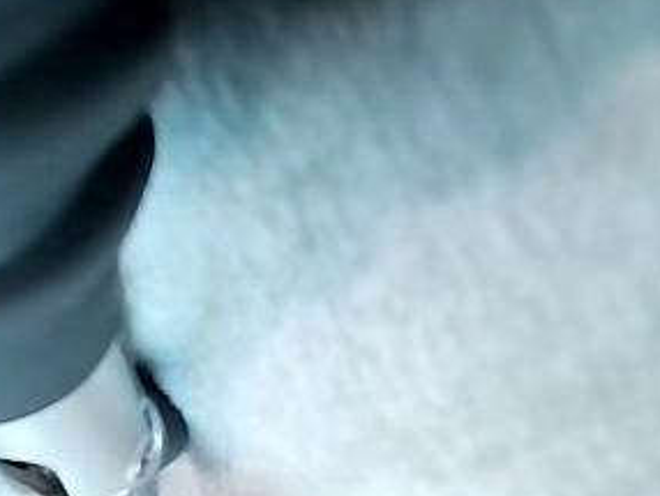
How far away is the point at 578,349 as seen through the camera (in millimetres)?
93

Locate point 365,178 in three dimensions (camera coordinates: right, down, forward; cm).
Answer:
(0.4, -0.8, 8.9)

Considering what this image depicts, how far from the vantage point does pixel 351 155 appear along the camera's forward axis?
0.088m

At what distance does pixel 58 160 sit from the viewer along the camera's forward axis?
6.2cm

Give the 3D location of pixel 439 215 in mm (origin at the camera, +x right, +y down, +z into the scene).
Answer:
(12, -3, 90)

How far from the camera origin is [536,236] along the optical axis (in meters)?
0.090

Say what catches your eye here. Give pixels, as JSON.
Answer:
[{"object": "cushion", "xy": [538, 478]}]

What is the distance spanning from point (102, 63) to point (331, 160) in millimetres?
33

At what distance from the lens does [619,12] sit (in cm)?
8.3

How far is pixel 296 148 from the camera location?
89 mm

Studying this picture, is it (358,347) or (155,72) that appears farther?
(358,347)

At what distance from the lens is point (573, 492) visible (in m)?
0.097

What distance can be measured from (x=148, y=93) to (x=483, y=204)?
4.0 cm

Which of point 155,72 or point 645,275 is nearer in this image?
point 155,72

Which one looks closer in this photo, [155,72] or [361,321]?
[155,72]

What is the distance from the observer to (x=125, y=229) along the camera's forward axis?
0.080m
